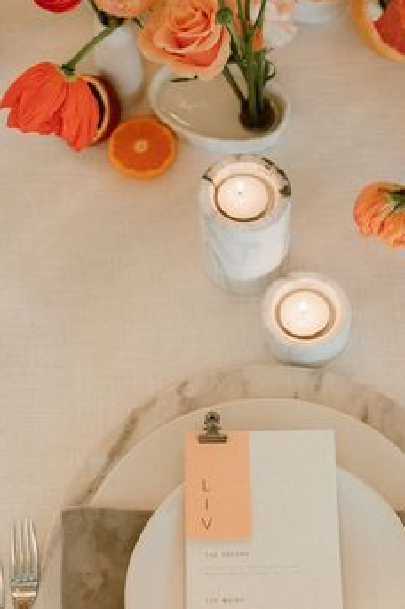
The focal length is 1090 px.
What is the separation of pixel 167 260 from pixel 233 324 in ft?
0.36

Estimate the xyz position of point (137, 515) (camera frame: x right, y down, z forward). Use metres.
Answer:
(-0.06, 0.20, 1.06)

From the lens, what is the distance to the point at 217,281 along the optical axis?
1186mm

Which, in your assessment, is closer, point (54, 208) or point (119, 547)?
point (119, 547)

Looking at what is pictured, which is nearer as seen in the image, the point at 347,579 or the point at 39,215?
the point at 347,579

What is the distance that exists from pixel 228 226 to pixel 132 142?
0.24m

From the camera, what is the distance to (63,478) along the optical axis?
1119mm

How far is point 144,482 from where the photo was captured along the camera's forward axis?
1077 mm

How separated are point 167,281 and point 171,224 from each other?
0.23 ft

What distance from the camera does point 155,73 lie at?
128cm

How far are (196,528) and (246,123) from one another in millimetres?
470

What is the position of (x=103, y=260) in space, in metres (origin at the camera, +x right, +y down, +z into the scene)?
(-0.11, -0.05, 1.22)

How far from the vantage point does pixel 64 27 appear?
52.4 inches

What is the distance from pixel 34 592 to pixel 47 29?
67 centimetres

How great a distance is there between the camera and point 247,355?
3.80ft

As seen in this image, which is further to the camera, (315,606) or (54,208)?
(54,208)

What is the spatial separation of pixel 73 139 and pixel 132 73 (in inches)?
7.8

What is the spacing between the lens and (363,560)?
103 centimetres

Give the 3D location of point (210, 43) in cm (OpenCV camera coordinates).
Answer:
(1, -23, 95)

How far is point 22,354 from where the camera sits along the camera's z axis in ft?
3.87

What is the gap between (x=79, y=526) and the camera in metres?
1.05
